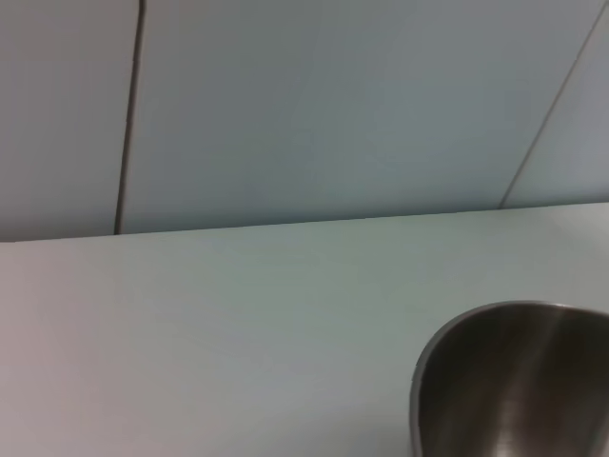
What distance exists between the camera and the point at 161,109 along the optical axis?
14.46 inches

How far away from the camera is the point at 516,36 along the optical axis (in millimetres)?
457

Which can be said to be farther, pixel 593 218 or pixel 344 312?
pixel 593 218

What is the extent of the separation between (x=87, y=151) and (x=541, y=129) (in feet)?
1.340

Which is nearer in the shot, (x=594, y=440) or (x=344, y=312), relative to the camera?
(x=594, y=440)

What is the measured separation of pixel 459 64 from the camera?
1.457 ft

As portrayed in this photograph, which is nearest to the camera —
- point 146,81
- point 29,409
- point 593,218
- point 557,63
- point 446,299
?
point 29,409

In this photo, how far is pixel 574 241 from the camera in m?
0.570

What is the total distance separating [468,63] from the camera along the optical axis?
1.474 feet

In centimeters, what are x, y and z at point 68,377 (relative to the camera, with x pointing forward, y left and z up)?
(28.8, 11.3, -7.2)

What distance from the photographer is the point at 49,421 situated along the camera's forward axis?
0.868 feet

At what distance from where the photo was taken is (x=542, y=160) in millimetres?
585

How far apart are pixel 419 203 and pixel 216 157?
0.211 metres

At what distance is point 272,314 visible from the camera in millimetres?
364

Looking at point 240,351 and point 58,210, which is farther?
point 58,210

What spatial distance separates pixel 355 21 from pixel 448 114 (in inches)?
5.28

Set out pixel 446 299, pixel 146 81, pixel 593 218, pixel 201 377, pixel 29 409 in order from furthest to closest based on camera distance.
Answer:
pixel 593 218
pixel 446 299
pixel 146 81
pixel 201 377
pixel 29 409

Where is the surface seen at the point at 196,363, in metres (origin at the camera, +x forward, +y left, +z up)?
(0.315, 0.055, -0.072)

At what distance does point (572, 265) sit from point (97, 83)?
1.394ft

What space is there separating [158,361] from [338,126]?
215 millimetres

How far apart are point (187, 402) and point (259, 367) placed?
0.155 feet

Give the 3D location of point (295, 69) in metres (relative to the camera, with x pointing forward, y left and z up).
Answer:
(0.386, 0.002, 0.107)

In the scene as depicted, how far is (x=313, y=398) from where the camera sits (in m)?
0.315
